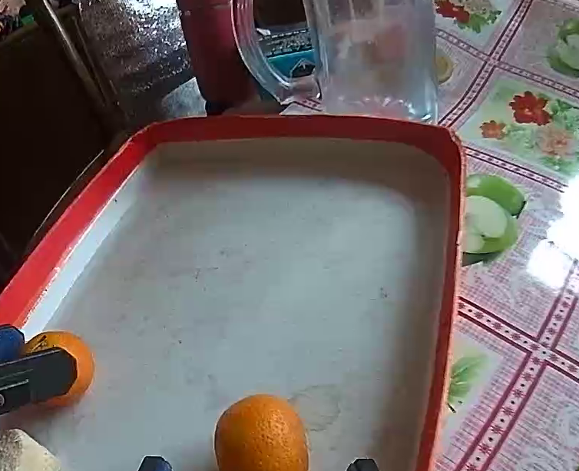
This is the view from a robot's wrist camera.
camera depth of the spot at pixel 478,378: 0.169 m
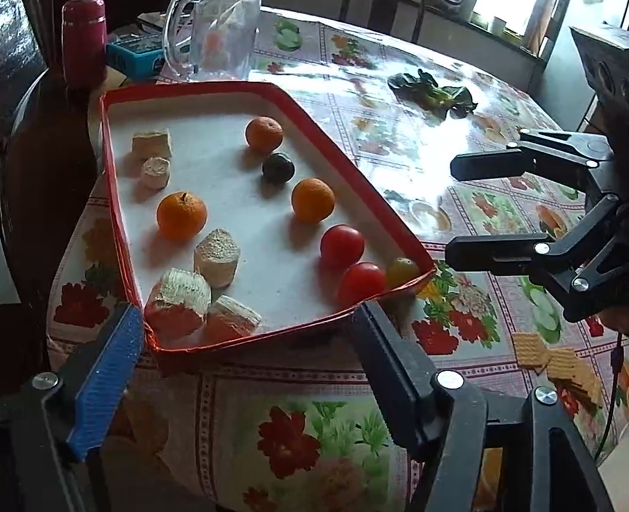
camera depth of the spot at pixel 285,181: 0.314 m
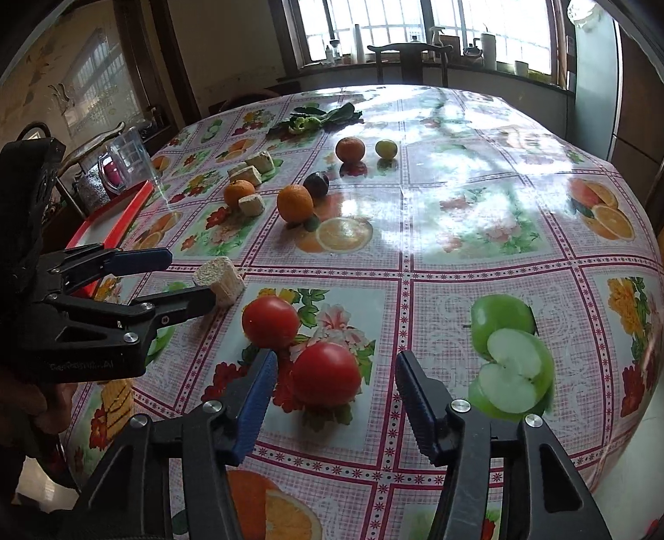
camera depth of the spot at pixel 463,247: 0.175 m
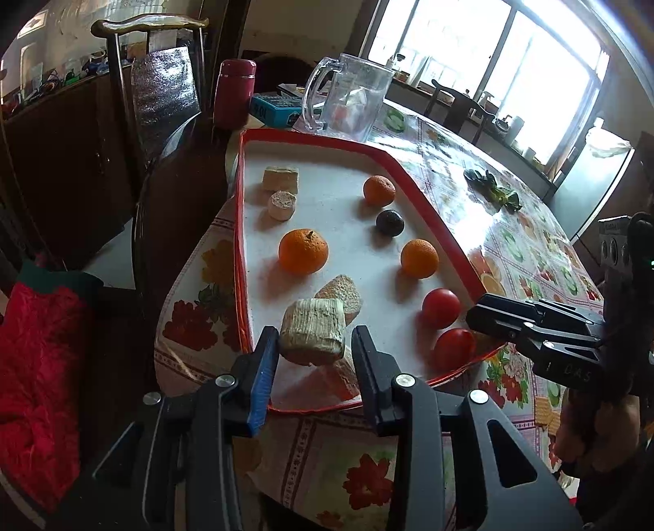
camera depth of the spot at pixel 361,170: 0.316 m
